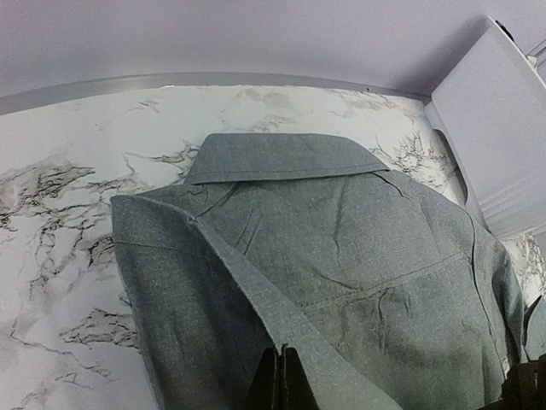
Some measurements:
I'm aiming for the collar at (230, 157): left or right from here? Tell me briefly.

Left!

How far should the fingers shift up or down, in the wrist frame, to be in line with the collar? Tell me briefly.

About 4.2 cm up.

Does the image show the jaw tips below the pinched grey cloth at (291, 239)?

Yes.

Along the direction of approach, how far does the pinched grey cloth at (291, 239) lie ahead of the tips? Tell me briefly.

Looks like 9.1 cm.

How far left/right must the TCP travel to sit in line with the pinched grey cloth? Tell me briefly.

0.7 cm right, approximately.

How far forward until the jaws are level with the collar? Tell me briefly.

11.7 cm ahead.

